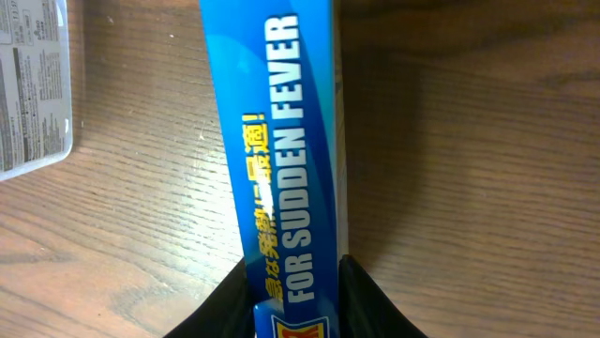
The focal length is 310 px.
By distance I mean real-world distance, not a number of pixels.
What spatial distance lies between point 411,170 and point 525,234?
6.7cm

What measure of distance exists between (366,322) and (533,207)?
0.138m

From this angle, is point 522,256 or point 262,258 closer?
point 262,258

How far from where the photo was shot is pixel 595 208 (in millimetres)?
145

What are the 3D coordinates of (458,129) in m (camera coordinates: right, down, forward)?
(0.079, -0.019, 0.147)

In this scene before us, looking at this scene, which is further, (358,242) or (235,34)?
(358,242)

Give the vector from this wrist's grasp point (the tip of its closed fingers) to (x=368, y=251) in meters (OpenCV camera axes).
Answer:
(0.042, 0.013, 0.081)

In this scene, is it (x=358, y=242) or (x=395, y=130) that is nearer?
(x=395, y=130)

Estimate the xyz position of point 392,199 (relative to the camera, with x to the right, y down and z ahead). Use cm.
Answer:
(5.1, 1.7, 16.4)

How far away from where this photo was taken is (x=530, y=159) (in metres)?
0.145

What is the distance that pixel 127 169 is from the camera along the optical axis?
0.195m

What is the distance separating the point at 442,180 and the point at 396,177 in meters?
0.023

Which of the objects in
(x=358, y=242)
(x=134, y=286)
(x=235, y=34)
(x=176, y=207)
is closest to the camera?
(x=235, y=34)

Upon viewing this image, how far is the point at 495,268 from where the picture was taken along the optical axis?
0.537 feet

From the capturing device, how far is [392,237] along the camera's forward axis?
170mm

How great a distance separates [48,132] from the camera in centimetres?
17.4

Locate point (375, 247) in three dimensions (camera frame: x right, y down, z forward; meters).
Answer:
(0.045, 0.046, 0.175)

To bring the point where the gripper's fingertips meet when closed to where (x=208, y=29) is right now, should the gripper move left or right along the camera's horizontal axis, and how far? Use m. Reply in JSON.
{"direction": "left", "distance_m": 0.017}

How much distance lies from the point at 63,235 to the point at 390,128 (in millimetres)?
243

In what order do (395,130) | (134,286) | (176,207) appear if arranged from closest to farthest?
1. (395,130)
2. (176,207)
3. (134,286)

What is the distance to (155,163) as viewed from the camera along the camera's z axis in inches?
7.46

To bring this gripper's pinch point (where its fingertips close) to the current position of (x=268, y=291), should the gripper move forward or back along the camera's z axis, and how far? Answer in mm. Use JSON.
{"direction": "back", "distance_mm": 25}

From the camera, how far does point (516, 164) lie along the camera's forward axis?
0.147 meters

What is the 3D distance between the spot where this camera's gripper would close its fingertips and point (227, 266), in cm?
12.0

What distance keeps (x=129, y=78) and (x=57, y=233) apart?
0.455 feet

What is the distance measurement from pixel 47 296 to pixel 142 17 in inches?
9.43

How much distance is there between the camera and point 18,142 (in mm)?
158
